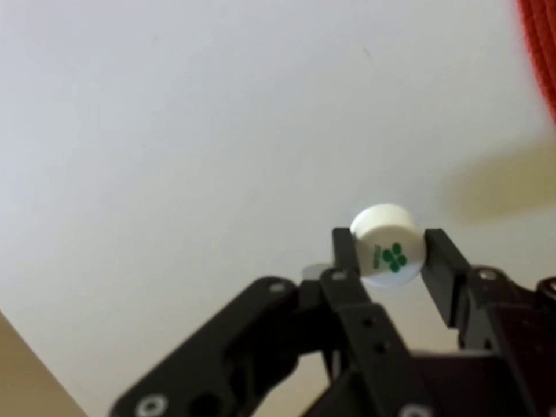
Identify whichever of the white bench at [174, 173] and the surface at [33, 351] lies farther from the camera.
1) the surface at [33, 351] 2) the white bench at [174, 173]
1) the surface at [33, 351]

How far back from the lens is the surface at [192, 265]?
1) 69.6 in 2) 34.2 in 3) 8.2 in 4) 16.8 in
3) 8.2 in

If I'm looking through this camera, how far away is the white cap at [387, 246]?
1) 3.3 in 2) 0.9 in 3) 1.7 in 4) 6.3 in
4) 6.3 in

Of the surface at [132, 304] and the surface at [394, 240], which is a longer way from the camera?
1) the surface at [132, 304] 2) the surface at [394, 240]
1) the surface at [132, 304]

